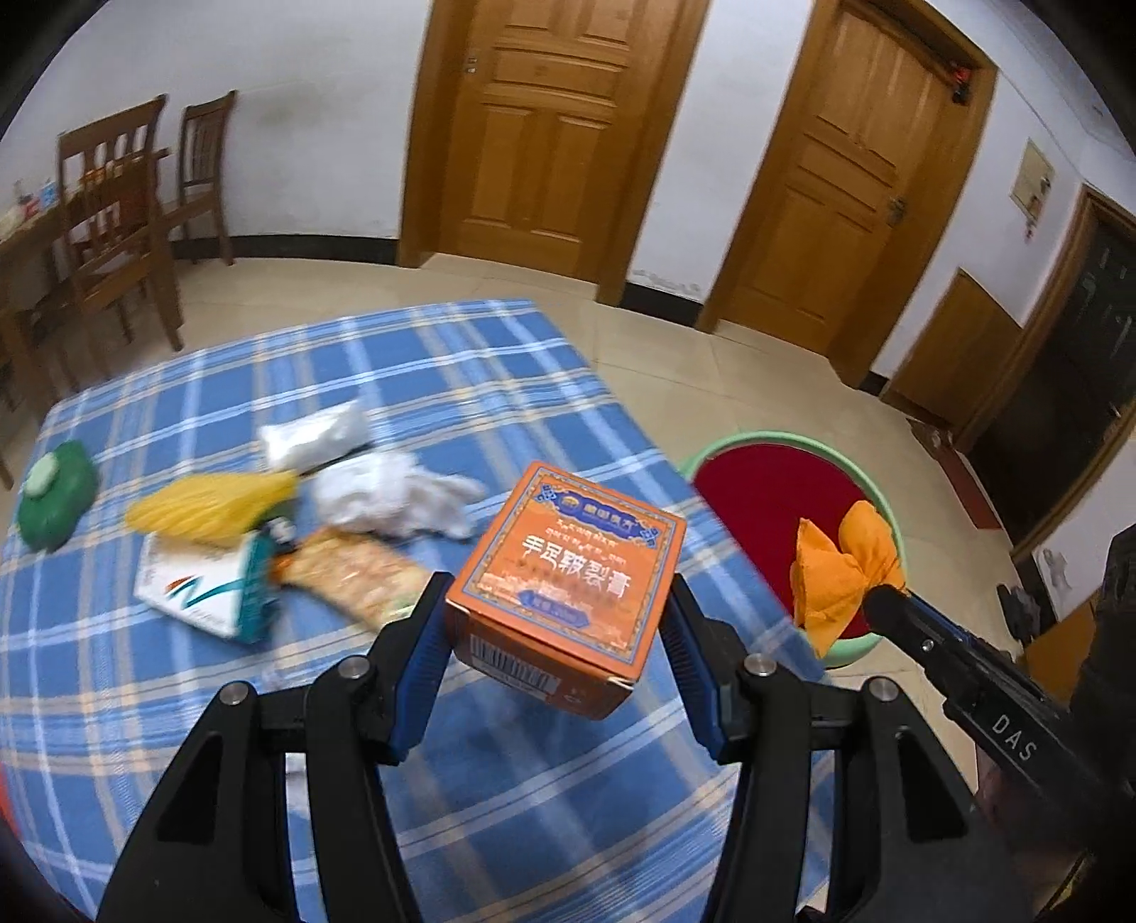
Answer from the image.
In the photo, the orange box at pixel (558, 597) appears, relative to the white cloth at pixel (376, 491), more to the right.
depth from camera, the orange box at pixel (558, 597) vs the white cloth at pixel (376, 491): closer
